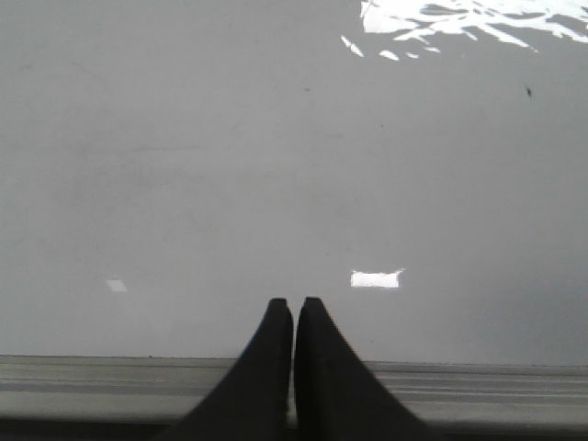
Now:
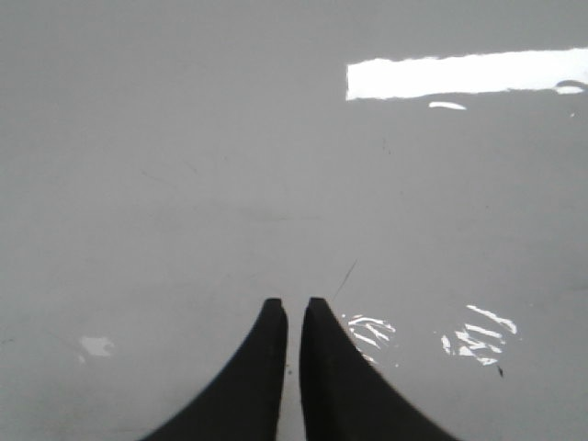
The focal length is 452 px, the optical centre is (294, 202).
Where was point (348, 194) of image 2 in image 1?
out of view
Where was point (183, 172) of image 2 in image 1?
out of view
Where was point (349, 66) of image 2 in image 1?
out of view
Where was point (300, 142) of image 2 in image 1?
out of view
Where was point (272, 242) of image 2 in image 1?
out of view
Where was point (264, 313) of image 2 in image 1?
on the gripper
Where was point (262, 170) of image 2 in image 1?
out of view
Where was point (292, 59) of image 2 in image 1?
out of view
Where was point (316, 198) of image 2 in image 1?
out of view
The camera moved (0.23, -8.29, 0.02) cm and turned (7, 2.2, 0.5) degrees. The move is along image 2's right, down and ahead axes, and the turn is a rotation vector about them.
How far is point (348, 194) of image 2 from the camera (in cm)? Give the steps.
In image 1: out of view, so can't triangulate
Depth by eye ≈ 18.2 cm
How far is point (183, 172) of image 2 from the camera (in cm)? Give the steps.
In image 1: out of view, so can't triangulate
Depth by eye ≈ 18.7 cm
